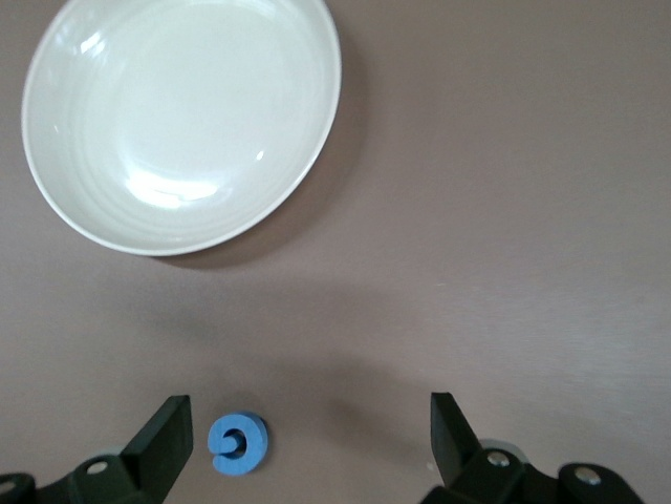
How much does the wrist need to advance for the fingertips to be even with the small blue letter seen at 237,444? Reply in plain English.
Along the tool axis, the small blue letter seen at 237,444 sits beyond the tool tip by 54 millimetres.
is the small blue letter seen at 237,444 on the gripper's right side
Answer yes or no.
no
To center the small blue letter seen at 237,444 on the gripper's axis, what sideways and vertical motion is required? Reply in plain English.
To center the small blue letter seen at 237,444 on the tool axis, the gripper moves 44 millimetres left and 52 millimetres down.
